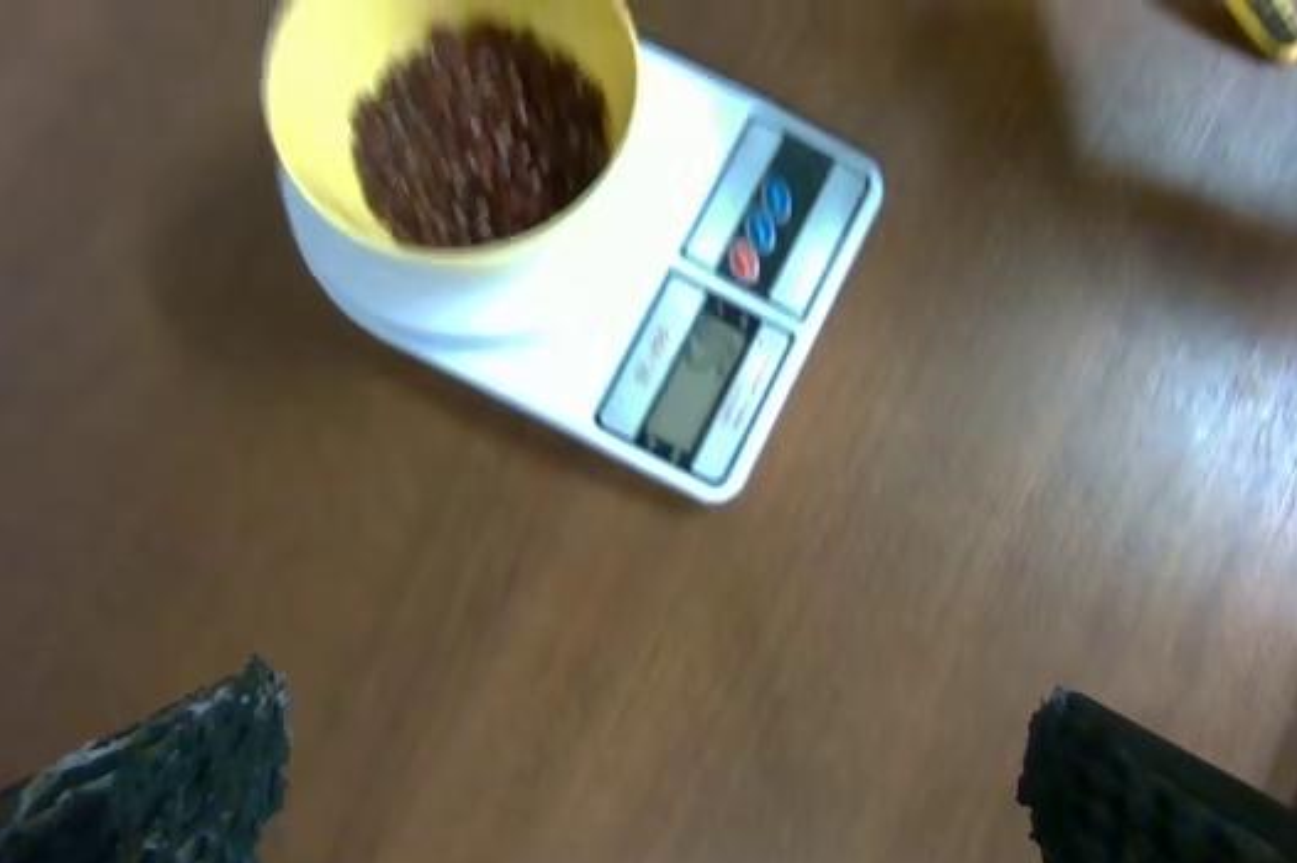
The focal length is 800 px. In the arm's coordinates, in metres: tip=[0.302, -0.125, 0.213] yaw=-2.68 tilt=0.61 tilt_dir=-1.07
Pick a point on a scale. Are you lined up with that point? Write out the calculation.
Scale: at (728, 371)
Spot straight below the gripper: (682, 619)
Offset right in the picture: about 0.018 m
Offset up in the picture: about 0.095 m
Picture right, in the arm's axes = (cos(yaw), sin(yaw)) = (cos(-2.68), sin(-2.68)) = (-0.895, -0.445)
Picture up, in the arm's axes = (-sin(yaw), cos(yaw)) = (0.445, -0.895)
Move = offset right * picture right + offset up * picture up = 0.018 * (-0.895, -0.445) + 0.095 * (0.445, -0.895) = (0.026, -0.093) m
New position = tip + move = (0.302, -0.125) + (0.026, -0.093) = (0.328, -0.218) m
Distance to move = sqrt(0.026^2 + (-0.093)^2) = 0.097 m
Lined up (within 0.02 m)? 0.097 >= 0.02, so no
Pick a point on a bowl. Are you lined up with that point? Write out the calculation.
Bowl: at (324, 183)
Spot straight below the gripper: (682, 619)
Offset right in the picture: about -0.118 m
Offset up in the picture: about 0.145 m
Picture right, in the arm's axes = (cos(yaw), sin(yaw)) = (cos(-2.68), sin(-2.68)) = (-0.895, -0.445)
Picture up, in the arm's axes = (-sin(yaw), cos(yaw)) = (0.445, -0.895)
Move = offset right * picture right + offset up * picture up = -0.118 * (-0.895, -0.445) + 0.145 * (0.445, -0.895) = (0.170, -0.077) m
New position = tip + move = (0.302, -0.125) + (0.170, -0.077) = (0.472, -0.202) m
Distance to move = sqrt(0.170^2 + (-0.077)^2) = 0.187 m
Lined up (within 0.02 m)? 0.187 >= 0.02, so no
